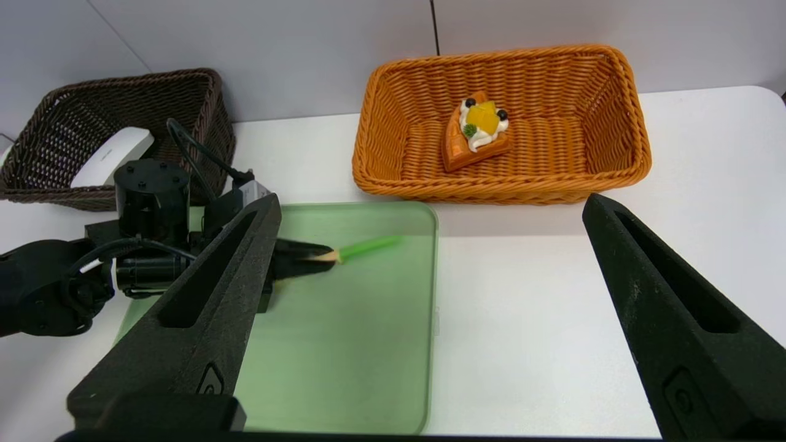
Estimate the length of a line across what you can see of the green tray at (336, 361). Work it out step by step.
Physical size ≈ 19.0 cm
Edges: (267, 312), (431, 321)
Apparent size = √((431 − 267)² + (321 − 312)²) = 164 px
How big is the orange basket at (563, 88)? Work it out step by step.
Physical size ≈ 29.5 cm
Edges: (356, 141), (642, 118)
Apparent size = √((642 − 356)² + (141 − 118)²) = 287 px
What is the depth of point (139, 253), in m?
0.354
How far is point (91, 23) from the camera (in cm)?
49.8
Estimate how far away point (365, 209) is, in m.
0.503
